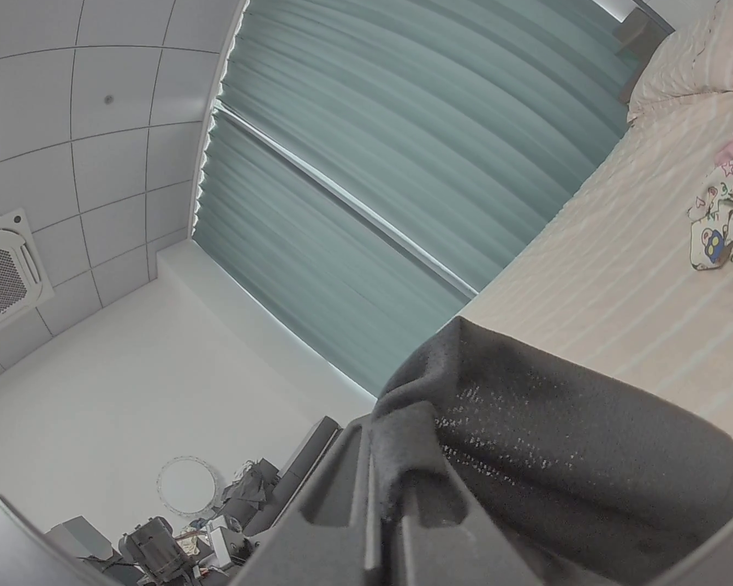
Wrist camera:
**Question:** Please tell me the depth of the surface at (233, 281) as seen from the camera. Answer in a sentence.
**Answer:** The z-distance from the camera to the surface at (233, 281) is 9.4ft.

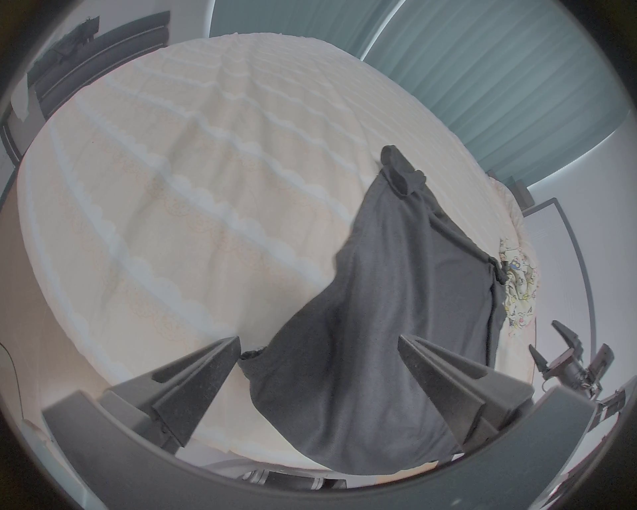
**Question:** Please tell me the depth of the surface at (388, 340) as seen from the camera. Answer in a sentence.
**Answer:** The z-distance from the camera to the surface at (388, 340) is 0.5ft.

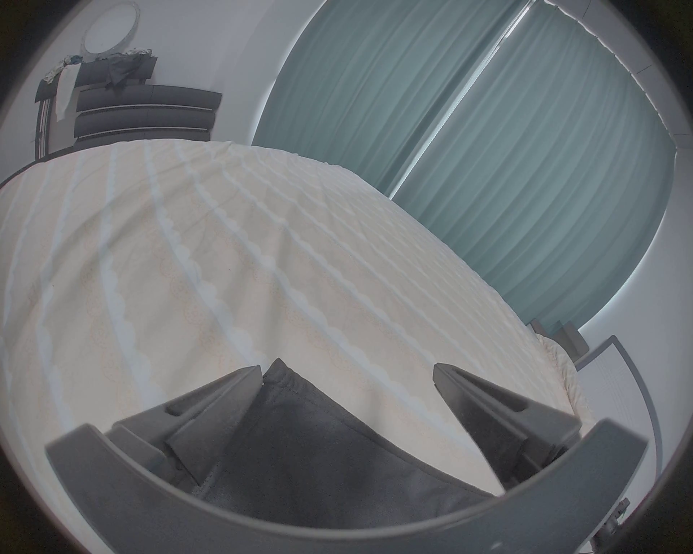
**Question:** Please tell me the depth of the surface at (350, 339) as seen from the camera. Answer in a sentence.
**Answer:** The z-distance from the camera to the surface at (350, 339) is 0.6ft.

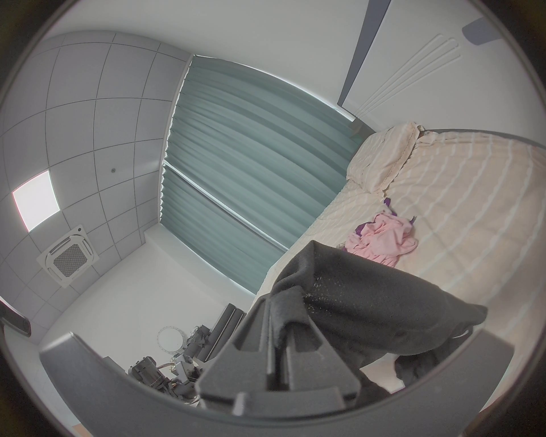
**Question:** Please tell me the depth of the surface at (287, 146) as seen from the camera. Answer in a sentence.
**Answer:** The z-distance from the camera to the surface at (287, 146) is 5.0ft.

